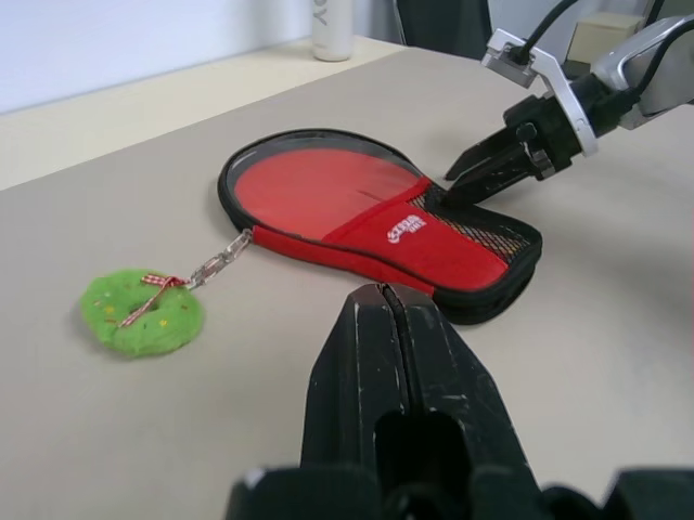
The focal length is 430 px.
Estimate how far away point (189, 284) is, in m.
0.29
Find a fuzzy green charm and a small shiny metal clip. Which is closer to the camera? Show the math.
Fuzzy green charm: pixel (169, 324), depth: about 25.3 cm
Small shiny metal clip: pixel (220, 260), depth: about 30.7 cm
Comparison: 25.3 < 30.7
Answer: fuzzy green charm
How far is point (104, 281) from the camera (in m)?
0.27
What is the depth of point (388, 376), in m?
0.06
